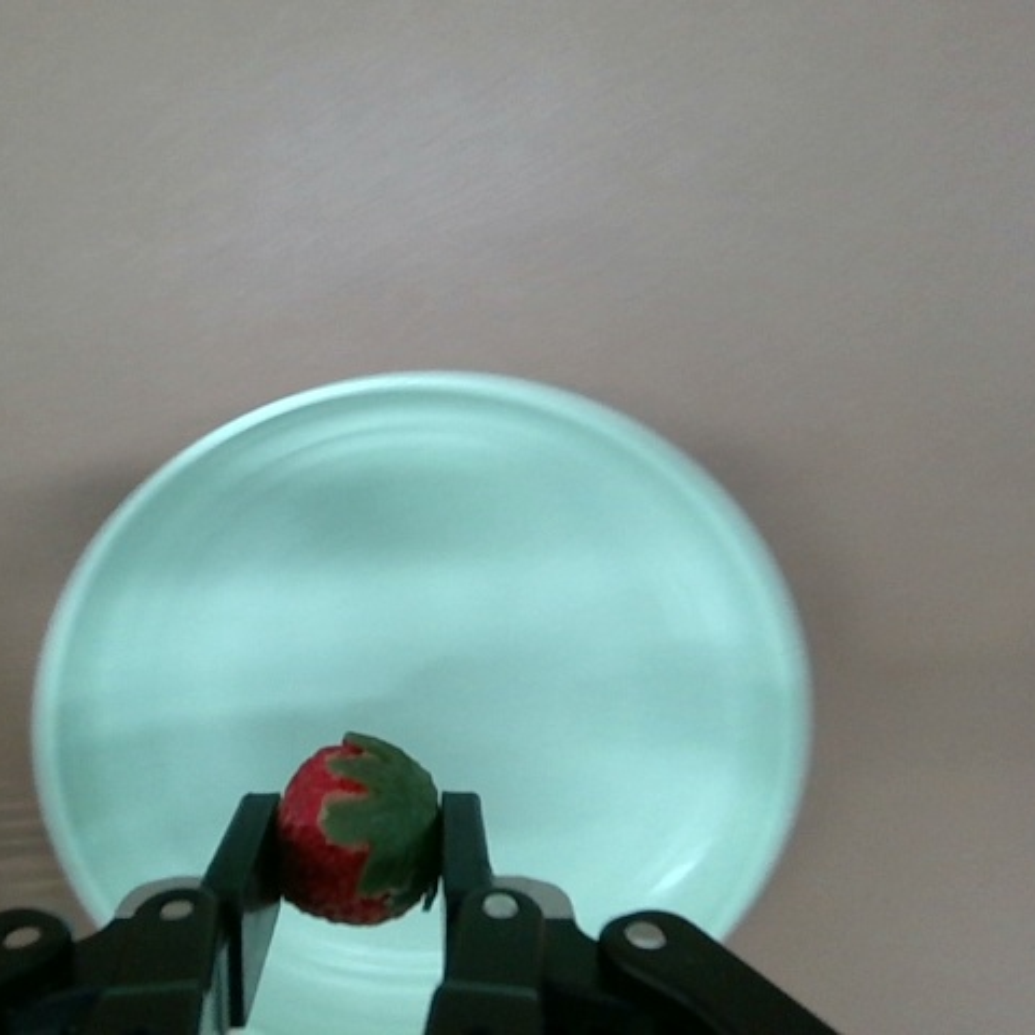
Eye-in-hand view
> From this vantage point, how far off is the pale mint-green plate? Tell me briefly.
229 millimetres, roughly.
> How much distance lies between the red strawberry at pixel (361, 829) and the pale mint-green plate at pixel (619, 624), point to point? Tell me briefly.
Close to 114 millimetres.
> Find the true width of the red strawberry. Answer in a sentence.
My estimate is 28 millimetres.
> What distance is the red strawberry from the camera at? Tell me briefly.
139 millimetres.
